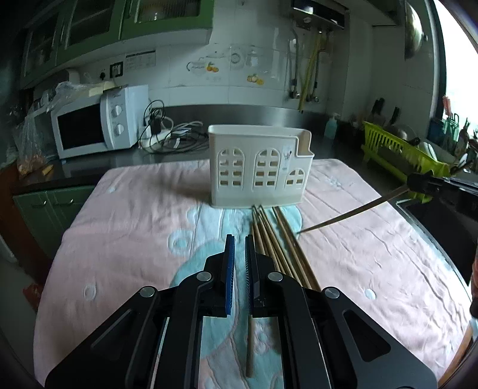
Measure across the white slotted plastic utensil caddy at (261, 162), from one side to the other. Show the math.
True span ≈ 15.3 cm
Edge pixels: (261, 125), (261, 204)
Span in pixels = 204 − 125 = 79 px
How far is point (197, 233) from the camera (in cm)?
28.9
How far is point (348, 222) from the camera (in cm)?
32.9
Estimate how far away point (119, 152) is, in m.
0.607
